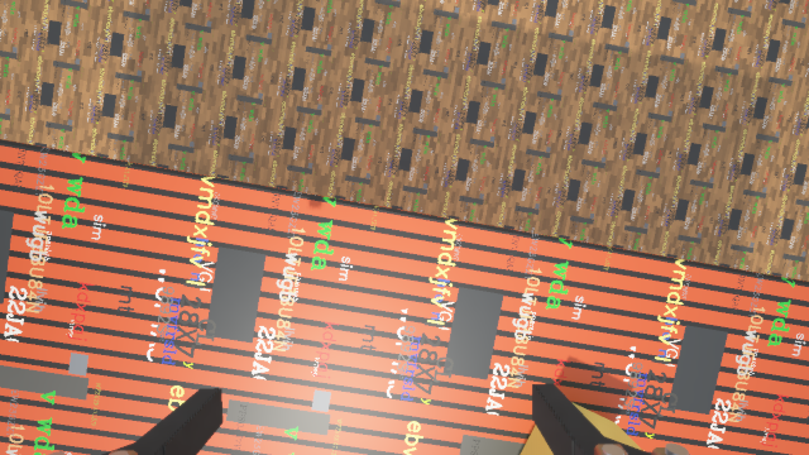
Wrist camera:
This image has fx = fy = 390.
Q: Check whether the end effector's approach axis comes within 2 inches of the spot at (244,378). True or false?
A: False.
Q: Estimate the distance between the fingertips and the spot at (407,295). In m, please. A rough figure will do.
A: 0.12 metres.
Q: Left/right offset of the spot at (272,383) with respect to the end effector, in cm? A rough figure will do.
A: Left: 8 centimetres.
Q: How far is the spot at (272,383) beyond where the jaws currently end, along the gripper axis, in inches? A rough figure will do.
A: 4 inches.
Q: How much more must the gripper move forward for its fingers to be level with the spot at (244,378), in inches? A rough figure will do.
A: 4 inches.
